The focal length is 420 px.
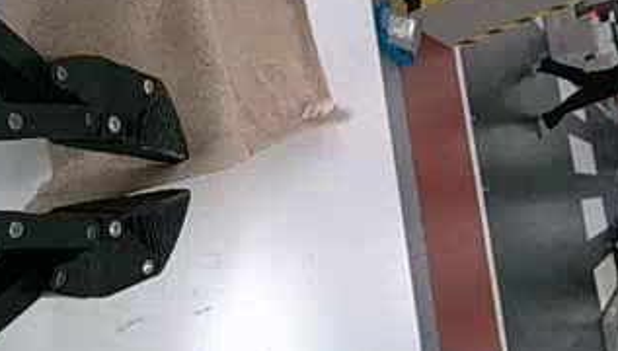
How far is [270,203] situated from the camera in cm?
34.2

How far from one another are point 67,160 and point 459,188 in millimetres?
2574

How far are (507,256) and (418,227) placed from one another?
4.393 ft

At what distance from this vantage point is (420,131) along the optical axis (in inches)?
90.80

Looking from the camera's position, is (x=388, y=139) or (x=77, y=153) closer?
(x=77, y=153)

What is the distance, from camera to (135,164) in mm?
242

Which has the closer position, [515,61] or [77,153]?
[77,153]

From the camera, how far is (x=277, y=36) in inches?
14.78

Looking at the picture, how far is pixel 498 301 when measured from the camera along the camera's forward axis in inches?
107.32

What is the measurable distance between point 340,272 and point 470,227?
8.011 ft

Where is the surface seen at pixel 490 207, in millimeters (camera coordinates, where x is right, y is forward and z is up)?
(1289, 2933, -228)

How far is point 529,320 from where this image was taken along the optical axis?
3128 mm

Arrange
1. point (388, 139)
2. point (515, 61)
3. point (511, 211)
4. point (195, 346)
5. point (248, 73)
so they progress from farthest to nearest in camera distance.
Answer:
1. point (515, 61)
2. point (511, 211)
3. point (388, 139)
4. point (248, 73)
5. point (195, 346)

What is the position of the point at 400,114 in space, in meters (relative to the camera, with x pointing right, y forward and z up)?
(0.478, 2.176, 0.319)

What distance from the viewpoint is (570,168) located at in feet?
17.604

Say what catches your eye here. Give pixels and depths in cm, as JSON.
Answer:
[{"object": "towel", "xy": [234, 59], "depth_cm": 33.7}]

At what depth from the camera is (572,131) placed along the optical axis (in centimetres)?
591.2

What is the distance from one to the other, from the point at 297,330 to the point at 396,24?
2009mm
